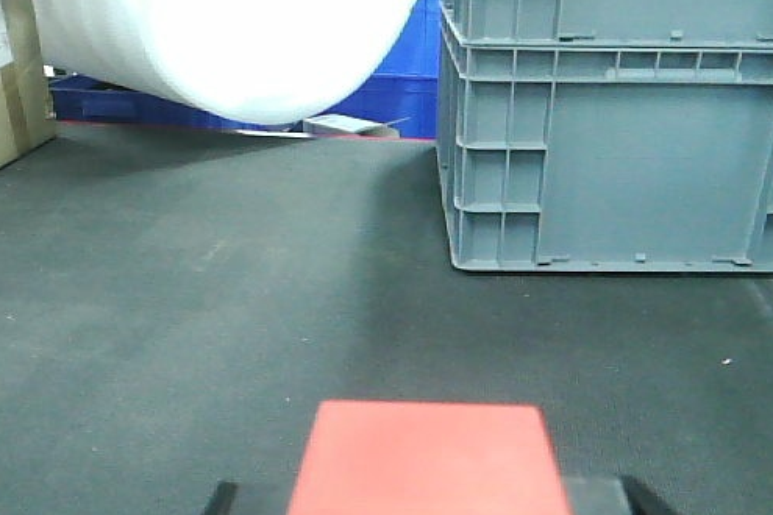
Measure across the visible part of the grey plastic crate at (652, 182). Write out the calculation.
True size ≈ 22.0 cm
Opposite edges: (645, 271), (663, 50)
Apparent size = √((663 - 645)² + (271 - 50)²) = 222 px
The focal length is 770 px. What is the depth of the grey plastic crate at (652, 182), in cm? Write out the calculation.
Depth = focal length · true size / apparent size = 770 · 22.0 / 222 = 76.3 cm
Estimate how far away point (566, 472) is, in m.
0.53
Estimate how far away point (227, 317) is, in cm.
73.1
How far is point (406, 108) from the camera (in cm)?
162.7
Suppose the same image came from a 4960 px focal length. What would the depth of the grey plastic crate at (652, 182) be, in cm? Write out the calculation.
Depth = focal length · true size / apparent size = 4960 · 22.0 / 222 = 491.5 cm
